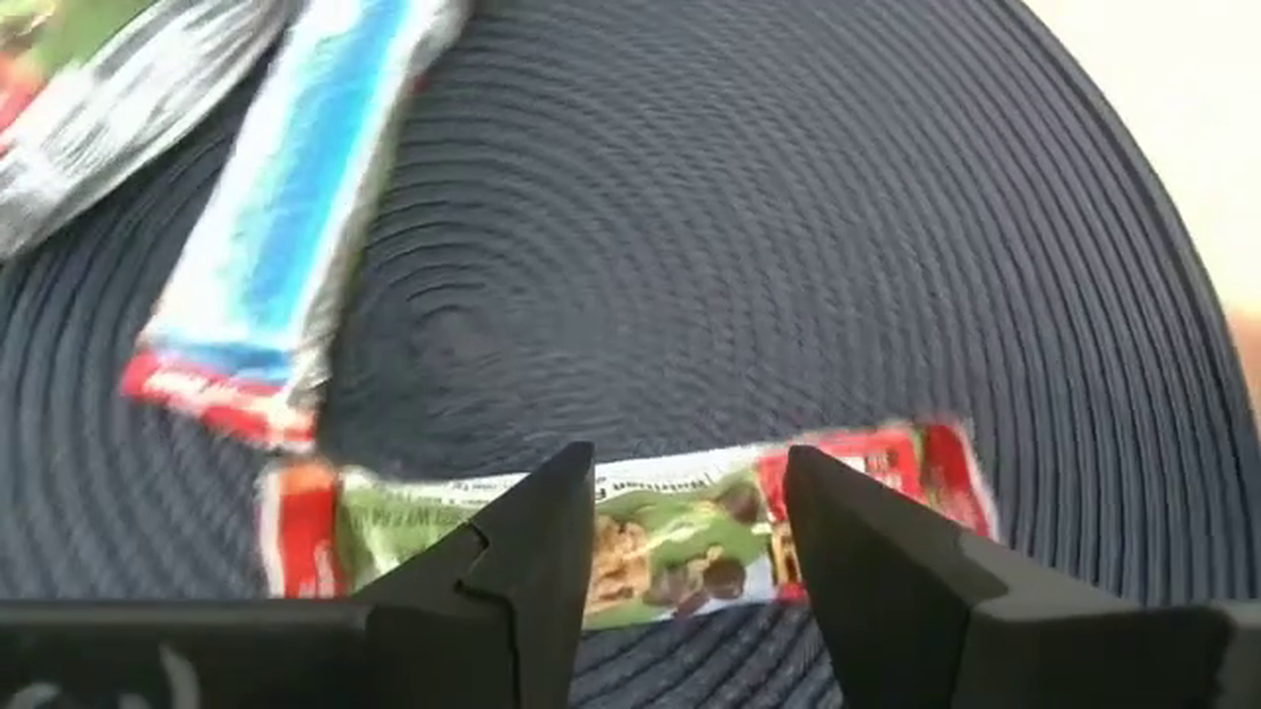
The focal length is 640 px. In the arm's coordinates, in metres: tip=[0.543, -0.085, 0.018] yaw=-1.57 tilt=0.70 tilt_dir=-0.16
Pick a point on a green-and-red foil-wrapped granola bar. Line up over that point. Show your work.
Green-and-red foil-wrapped granola bar: pixel (651, 536)
Where the gripper would land: (672, 486)
Gap right in the image ≈ -0.007 m
Gap up in the image ≈ -0.011 m
Image right, in the arm's axes = (cos(yaw), sin(yaw)) = (cos(-1.57), sin(-1.57)) = (0.001, -1.000)
Image up, in the arm's axes = (-sin(yaw), cos(yaw)) = (1.000, 0.001)
Move = gap right * image right + gap up * image up = -0.007 * (0.001, -1.000) + (-0.011) * (1.000, 0.001) = (-0.011, 0.007) m
Goal = tip + move = (0.543, -0.085) + (-0.011, 0.007) = (0.532, -0.078) m
Distance to move = sqrt((-0.011)^2 + 0.007^2) = 0.013 m
Lined up before moving (within 0.02 m)? 0.013 < 0.02, so yes
